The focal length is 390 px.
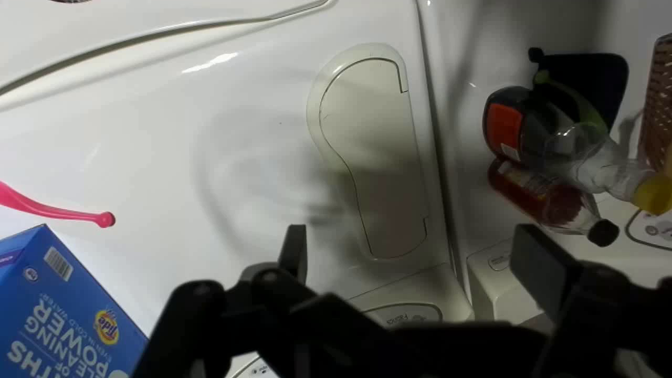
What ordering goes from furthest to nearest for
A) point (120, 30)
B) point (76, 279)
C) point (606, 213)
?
point (606, 213) > point (76, 279) > point (120, 30)

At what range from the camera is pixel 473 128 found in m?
0.561

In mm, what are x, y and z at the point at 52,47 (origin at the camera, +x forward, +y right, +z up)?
(387, -288, 145)

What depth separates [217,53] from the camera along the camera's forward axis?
16.82 inches

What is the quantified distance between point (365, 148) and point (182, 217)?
259 mm

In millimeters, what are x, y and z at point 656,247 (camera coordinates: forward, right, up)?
(630, 519, -91)

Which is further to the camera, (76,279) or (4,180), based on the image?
(76,279)

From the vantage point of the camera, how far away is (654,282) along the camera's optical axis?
633 millimetres

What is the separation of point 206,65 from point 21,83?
184 mm

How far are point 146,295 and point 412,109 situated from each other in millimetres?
458

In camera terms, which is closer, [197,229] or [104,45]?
[104,45]

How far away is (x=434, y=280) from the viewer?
653 mm

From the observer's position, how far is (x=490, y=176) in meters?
0.604

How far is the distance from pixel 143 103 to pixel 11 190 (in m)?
0.182

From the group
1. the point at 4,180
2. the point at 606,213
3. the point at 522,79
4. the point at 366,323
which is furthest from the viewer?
the point at 606,213

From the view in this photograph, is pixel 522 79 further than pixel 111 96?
Yes

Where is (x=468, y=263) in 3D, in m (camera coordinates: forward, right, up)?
(0.679, 0.229, -0.126)

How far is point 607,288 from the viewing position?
0.109 m

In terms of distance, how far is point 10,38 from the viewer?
37.6cm

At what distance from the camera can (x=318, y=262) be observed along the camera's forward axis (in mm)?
599

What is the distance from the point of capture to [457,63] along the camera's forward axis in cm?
50.8

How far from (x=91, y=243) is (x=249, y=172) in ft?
0.725

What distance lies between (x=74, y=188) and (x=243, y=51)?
0.258m
